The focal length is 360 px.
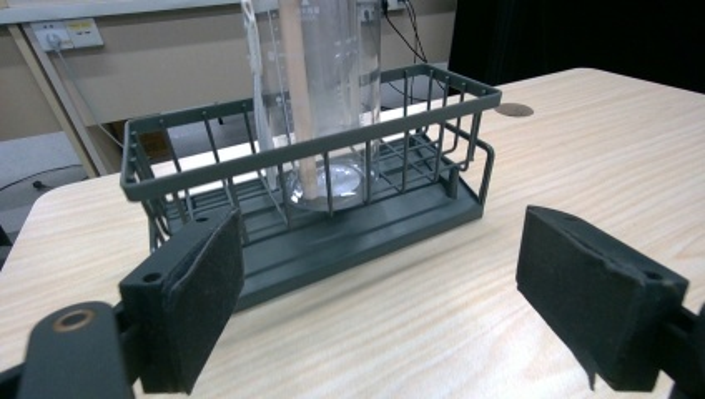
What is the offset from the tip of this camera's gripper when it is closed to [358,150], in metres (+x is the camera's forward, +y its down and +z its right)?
(0.108, -0.038, -0.006)

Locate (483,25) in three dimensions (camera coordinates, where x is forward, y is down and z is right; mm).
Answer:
(1406, -683, 510)

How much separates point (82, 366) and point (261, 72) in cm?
16.4

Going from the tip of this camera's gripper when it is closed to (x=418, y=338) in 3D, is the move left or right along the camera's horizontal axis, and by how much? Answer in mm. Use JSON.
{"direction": "right", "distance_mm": 28}

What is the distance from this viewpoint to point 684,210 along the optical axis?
295mm

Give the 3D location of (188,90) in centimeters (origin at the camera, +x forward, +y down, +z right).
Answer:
(143.3, -43.6, -65.4)

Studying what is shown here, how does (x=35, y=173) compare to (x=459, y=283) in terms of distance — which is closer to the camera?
(x=459, y=283)

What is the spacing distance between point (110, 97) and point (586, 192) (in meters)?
1.54

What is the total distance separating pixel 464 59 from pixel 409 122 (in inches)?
56.80

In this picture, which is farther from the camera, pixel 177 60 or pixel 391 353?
pixel 177 60

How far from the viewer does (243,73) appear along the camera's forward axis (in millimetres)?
1500

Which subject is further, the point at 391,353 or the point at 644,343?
the point at 391,353

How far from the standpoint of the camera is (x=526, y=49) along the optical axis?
1351 mm

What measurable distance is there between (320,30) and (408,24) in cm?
180.2

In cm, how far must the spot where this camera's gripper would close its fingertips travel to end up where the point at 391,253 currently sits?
15.6

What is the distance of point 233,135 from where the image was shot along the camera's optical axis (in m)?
2.03

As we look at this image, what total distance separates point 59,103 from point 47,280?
135.0 cm

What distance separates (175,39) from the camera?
4.348 ft

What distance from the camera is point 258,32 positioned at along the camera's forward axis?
0.570ft

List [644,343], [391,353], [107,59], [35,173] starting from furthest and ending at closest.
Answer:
1. [35,173]
2. [107,59]
3. [391,353]
4. [644,343]

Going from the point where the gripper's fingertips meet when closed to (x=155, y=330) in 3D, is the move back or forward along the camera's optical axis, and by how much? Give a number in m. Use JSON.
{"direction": "back", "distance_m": 0.051}

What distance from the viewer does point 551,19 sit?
1247mm

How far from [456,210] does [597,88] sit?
43.6 centimetres

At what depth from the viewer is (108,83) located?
1300 millimetres

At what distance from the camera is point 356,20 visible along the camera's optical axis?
17.6cm

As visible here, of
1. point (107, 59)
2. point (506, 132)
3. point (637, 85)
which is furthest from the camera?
point (107, 59)

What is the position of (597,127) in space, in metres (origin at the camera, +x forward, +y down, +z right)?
(0.432, -0.088, 0.296)
